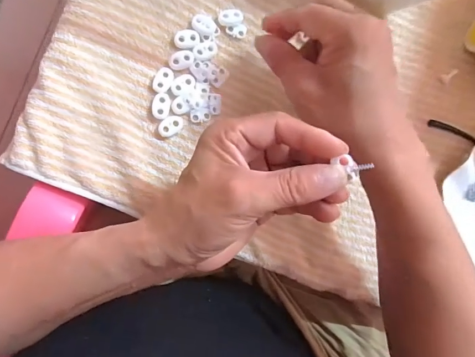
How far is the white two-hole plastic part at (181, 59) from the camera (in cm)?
32.6
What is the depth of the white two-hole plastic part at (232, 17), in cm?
33.4
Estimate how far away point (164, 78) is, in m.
0.323
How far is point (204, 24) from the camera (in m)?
0.329
